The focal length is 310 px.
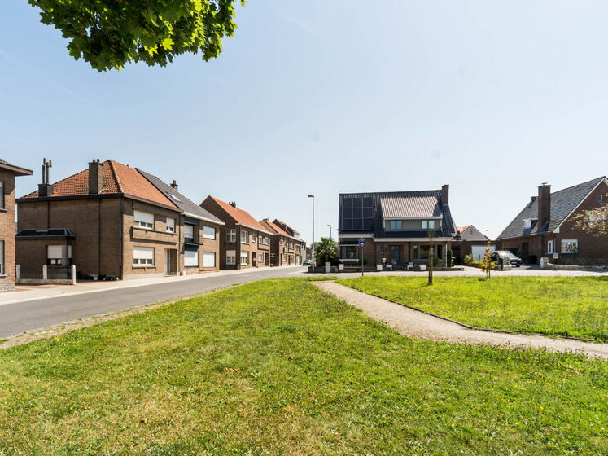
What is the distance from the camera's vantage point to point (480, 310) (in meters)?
9.43

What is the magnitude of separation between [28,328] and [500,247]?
54688 millimetres

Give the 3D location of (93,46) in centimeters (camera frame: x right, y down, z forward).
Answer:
(-252, -216, 358)

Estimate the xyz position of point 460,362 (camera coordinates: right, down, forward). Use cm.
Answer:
(244, 212, 495)

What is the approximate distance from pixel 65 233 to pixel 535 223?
49574mm

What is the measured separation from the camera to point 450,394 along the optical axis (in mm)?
3834

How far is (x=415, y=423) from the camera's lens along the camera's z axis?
3.20 meters

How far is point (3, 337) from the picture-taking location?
6634 millimetres

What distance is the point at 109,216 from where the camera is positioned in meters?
21.9

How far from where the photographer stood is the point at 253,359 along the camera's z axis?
4.96 m

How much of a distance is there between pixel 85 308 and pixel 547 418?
12.6 metres

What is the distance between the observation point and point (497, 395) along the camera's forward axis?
3.85 meters

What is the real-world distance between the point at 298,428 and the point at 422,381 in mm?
1960

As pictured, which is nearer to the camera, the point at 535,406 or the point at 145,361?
the point at 535,406

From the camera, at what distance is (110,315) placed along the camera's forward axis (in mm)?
8957

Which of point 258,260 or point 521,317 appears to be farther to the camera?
point 258,260

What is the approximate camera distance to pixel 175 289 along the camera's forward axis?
16.8 m

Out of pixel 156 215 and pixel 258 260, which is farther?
pixel 258 260

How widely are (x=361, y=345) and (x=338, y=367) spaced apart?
1.23 metres

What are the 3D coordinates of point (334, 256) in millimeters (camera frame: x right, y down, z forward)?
(3307, 3158, 34542)

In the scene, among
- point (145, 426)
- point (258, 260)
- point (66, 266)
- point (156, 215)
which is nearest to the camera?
point (145, 426)

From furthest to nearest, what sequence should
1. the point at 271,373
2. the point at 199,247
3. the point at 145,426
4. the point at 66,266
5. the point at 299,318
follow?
the point at 199,247 > the point at 66,266 > the point at 299,318 > the point at 271,373 > the point at 145,426

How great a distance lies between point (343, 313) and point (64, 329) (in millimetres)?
7102
